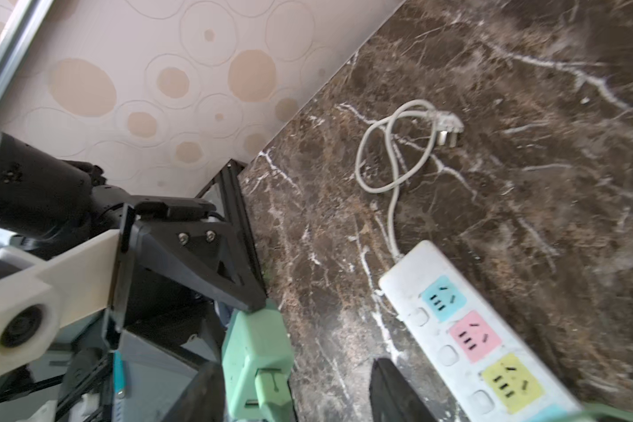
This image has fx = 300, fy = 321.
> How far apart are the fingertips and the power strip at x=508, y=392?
26.9 cm
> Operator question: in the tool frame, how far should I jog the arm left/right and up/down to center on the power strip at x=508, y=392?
right 18.5 cm and down 16.4 cm
